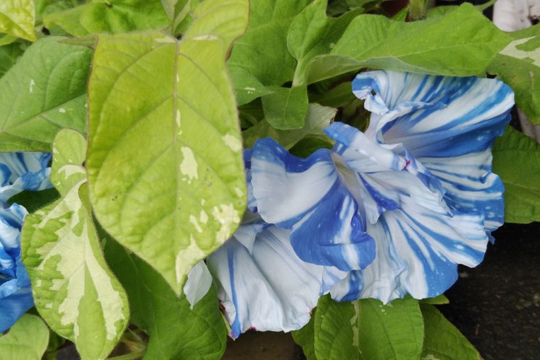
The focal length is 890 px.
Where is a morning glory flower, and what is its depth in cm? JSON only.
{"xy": [394, 186], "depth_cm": 35.5}
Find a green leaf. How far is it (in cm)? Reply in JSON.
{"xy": [73, 262], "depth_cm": 34.2}
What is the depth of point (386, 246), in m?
0.373
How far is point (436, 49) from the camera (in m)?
0.344
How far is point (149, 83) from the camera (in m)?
0.287
